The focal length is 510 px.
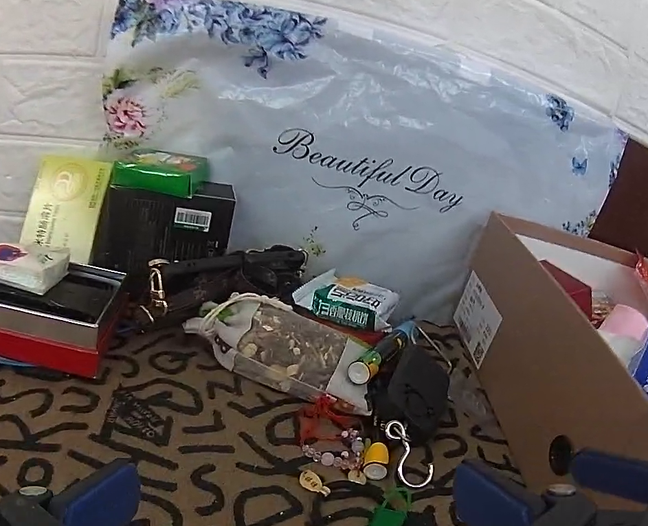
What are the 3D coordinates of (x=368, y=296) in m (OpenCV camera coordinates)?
(0.036, 0.027, 0.415)

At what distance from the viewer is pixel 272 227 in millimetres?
447

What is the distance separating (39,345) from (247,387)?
142 mm

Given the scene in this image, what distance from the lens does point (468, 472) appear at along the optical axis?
127 mm

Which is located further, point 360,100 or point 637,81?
point 637,81

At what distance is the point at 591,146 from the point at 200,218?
36.9cm

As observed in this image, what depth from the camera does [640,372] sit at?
0.28 meters

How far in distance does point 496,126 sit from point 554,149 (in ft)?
0.22

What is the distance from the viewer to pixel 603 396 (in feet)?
0.85

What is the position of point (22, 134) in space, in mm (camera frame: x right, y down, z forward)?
(-266, -126, 394)

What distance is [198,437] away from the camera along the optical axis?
28.7 cm

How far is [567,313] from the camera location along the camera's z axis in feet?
1.02

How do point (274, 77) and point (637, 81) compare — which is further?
point (637, 81)

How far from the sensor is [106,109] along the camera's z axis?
39.1 centimetres

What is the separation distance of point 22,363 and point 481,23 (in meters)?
0.46

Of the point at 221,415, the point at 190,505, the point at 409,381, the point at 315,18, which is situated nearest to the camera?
the point at 190,505

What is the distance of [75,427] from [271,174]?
257 millimetres

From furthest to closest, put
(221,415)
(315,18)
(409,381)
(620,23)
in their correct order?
1. (620,23)
2. (315,18)
3. (409,381)
4. (221,415)

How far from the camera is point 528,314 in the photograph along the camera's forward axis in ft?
1.18

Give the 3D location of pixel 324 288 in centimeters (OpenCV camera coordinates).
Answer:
(0.1, 2.1, 42.2)

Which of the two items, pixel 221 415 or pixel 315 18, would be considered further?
pixel 315 18

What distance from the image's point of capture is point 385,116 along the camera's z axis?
16.29 inches

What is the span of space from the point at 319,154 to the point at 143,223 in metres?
0.15
